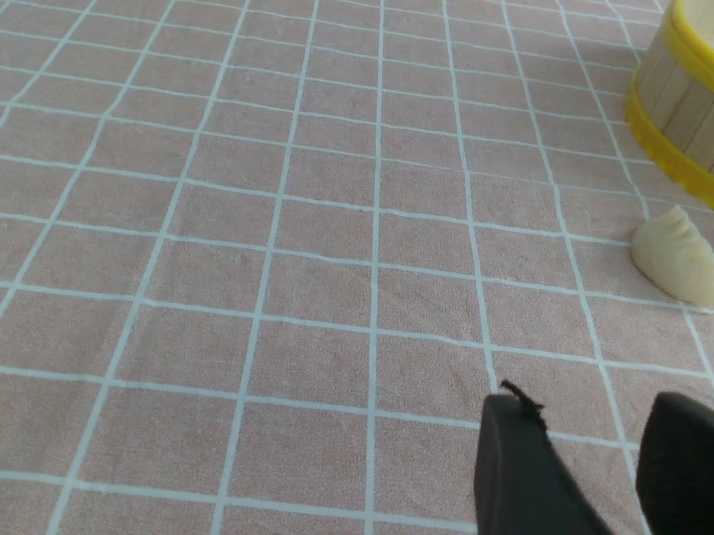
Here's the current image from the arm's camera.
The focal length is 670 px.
- Compute the depth difference, the point at (53, 22) minus the point at (521, 210). Answer in cm. Leave out the unit.
= 6.1
- what's the real distance the point at (102, 31) to the point at (500, 156)
Answer in cm. Leave out the unit.
= 26.7
- Can you tell how far the point at (360, 328) is from the camera, in cm? Leave out the unit.
= 28.8
- How far from the point at (685, 426) is the point at (521, 210), in cm? Leave out the unit.
= 27.4
- Who is nearer to the camera, the point at (447, 495) or the point at (685, 426)?
= point at (685, 426)
- Range to the point at (500, 156), in cm? Leave out the unit.
= 40.8
- Check: the point at (102, 31) nearer than 20 cm to camera?
= Nope
- Kindly provide the distance between the point at (447, 495) and the point at (360, 328). Answer in cm. Leave out the unit.
= 7.9
